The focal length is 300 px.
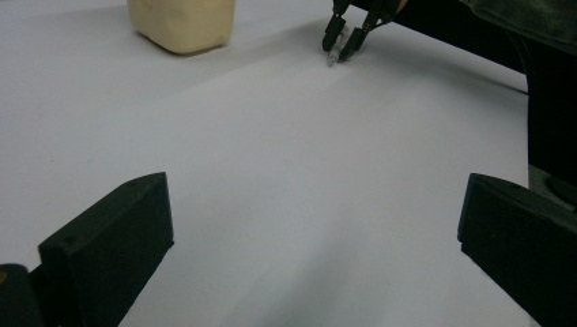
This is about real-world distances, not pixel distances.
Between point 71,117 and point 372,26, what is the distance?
296 millimetres

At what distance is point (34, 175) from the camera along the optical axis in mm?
162

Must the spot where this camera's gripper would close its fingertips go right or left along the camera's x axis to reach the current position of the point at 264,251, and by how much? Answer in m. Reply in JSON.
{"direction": "left", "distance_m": 0.023}

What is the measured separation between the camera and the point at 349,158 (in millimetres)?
231

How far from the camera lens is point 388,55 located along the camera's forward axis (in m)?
0.42

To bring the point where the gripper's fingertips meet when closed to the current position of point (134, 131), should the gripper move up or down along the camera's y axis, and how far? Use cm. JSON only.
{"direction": "up", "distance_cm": 2.8}

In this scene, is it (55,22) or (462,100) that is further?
(462,100)

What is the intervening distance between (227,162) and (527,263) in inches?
6.50

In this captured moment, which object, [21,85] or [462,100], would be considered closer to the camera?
[21,85]

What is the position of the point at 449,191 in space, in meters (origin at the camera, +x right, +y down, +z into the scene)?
(0.127, 0.022, 0.229)

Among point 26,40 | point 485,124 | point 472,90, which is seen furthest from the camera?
point 472,90

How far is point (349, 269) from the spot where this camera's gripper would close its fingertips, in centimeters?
7.5

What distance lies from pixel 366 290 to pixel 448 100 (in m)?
0.28

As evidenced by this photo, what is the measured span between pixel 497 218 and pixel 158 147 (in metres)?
0.19

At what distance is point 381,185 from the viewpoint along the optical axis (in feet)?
0.71

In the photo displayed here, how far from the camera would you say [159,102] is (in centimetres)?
23.1

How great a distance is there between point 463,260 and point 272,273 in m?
0.12

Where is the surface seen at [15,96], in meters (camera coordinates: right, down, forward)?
(-0.187, -0.046, 0.202)

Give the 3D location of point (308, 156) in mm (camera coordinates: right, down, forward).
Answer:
(16, -5, 223)

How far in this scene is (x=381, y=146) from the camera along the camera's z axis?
0.25 m

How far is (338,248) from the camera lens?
0.558 feet

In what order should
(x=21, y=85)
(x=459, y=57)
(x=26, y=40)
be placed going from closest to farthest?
(x=21, y=85) → (x=26, y=40) → (x=459, y=57)

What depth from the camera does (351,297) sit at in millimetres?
151

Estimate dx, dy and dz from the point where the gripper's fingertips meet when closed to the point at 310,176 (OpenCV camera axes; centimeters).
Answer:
(0.6, 0.3, 9.5)

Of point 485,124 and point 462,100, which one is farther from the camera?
point 462,100

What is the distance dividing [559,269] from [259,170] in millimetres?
160

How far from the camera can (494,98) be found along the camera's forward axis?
0.39 metres
